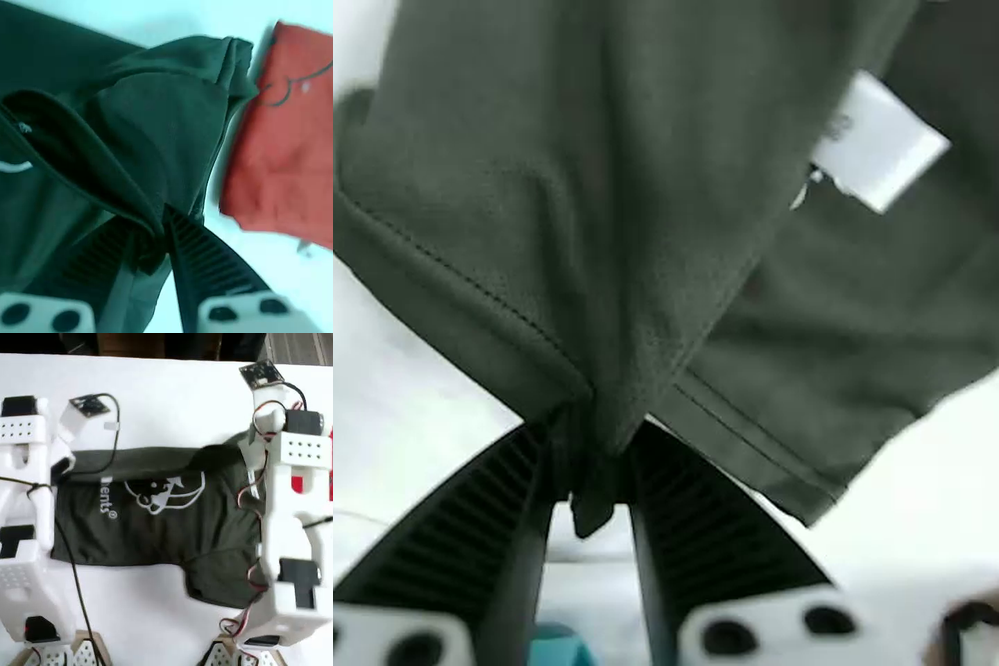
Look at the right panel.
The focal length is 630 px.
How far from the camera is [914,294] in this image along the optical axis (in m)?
0.182

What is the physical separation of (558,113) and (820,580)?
122mm

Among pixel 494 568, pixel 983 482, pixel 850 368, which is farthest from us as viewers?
pixel 983 482

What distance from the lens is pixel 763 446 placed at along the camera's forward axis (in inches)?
7.55

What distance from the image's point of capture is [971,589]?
0.826ft

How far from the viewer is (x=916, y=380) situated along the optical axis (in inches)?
7.52

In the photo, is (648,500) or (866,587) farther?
(866,587)

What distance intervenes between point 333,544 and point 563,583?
79mm

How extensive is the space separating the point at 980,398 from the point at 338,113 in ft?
0.685

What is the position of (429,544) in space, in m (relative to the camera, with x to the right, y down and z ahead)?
(-0.034, 0.030, 0.089)

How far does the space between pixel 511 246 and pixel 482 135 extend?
0.028 metres

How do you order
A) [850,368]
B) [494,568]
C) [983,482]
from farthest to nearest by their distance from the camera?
[983,482] > [850,368] > [494,568]

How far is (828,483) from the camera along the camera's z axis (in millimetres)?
199

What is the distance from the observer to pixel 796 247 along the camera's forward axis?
17.4 cm

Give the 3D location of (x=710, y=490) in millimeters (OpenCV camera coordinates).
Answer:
(7, 26, 105)

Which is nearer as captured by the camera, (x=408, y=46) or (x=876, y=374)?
(x=408, y=46)

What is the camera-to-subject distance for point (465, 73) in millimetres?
150

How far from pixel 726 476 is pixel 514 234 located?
0.285 ft

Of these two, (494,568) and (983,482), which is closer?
(494,568)

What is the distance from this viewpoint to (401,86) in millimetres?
150

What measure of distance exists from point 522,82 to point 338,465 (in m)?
0.139

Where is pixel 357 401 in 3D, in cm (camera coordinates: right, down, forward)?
(-9.8, 2.2, 19.5)

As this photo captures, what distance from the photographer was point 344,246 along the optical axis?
0.533ft
